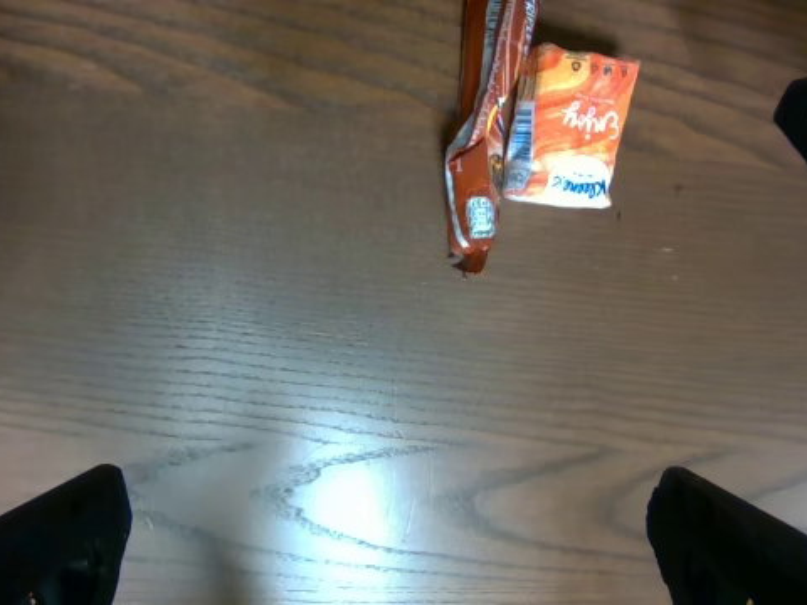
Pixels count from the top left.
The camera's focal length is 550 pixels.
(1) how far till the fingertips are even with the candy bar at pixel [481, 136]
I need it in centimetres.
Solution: 19.2 centimetres.
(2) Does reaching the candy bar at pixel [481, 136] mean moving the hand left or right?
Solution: Right, no doubt.
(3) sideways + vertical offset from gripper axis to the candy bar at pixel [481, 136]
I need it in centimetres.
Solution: The gripper should go 4.4 centimetres to the right and 3.0 centimetres up.
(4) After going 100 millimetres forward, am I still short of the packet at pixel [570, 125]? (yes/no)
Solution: yes
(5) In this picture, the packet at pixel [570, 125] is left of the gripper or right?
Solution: The answer is right.
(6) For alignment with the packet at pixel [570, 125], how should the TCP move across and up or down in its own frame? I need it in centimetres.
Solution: The sideways and vertical offset from the gripper's axis to the packet at pixel [570, 125] is 8.7 centimetres to the right and 3.4 centimetres up.
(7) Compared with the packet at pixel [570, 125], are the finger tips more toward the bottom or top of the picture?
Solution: The finger tips are closer to the bottom edge than the packet at pixel [570, 125].
